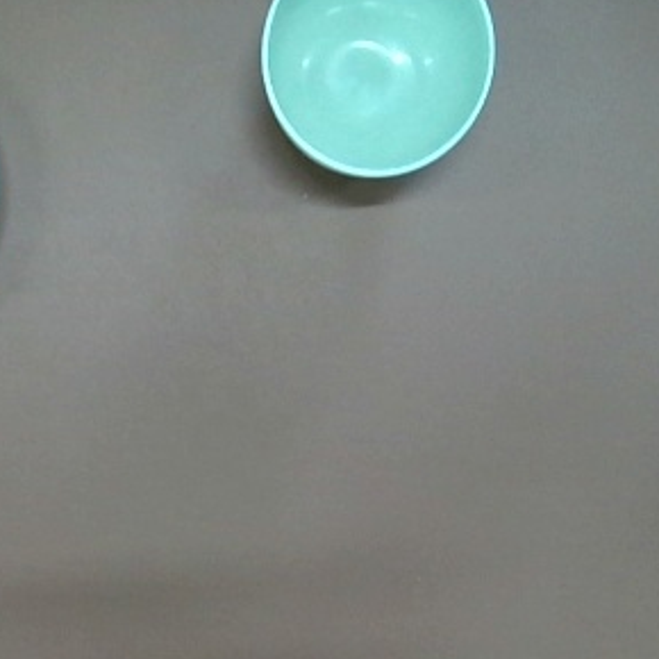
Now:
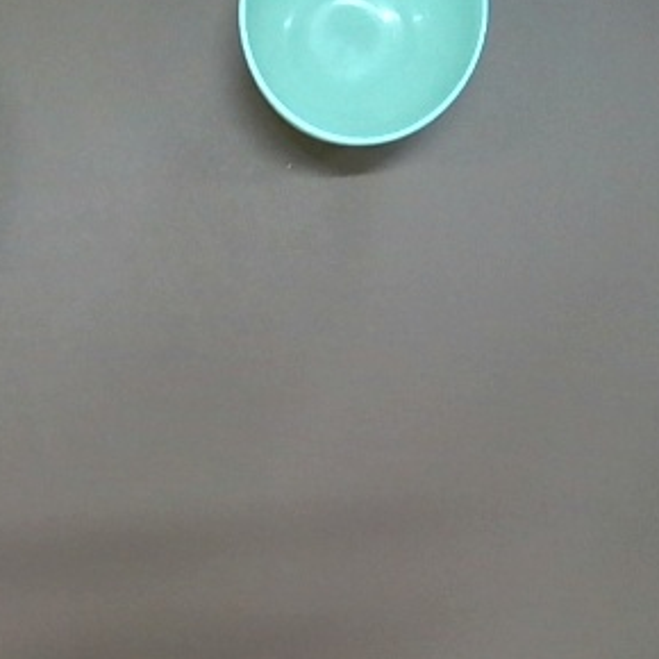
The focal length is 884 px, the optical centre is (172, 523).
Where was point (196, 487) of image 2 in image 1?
[210, 501]
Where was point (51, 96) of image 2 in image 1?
[80, 126]
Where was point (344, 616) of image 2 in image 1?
[351, 629]
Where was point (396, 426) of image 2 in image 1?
[404, 445]
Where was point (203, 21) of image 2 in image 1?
[226, 60]
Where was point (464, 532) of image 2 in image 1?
[468, 549]
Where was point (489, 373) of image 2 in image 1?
[493, 396]
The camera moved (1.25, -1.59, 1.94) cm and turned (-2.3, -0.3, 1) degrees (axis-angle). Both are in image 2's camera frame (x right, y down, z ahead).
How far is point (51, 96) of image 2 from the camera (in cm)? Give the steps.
In image 1: (80, 126)
Lens distortion: small
Corrected for the turn = (80, 126) rotated by (2.3, 0.3, -1) degrees = (76, 84)
Disparity in x = 76 - 51 = 25 px
Pixels from centre = 76 - 172 = -96 px
Depth = (focal length * move right - pixels from centre * move ahead) / disparity = (884 * 1.25 - (-96) * 1.94) / 25 = (1105 - (-186.24)) / 25 = 1291.24 / 25 = 51.6 cm
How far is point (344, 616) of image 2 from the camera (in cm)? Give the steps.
In image 1: (351, 629)
Lens distortion: small
Corrected for the turn = (351, 629) rotated by (2.3, 0.3, -1) degrees = (357, 590)
Disparity in y = 590 - 616 = -26 px
Pixels from centre = 590 - 523 = 67 px
Depth = (focal length * move down - pixels from centre * move ahead) / disparity = (884 * (-1.59) - 67 * 1.94) / (-26) = (-1405.56 - 129.98) / (-26) = -1535.54 / (-26) = 59.1 cm
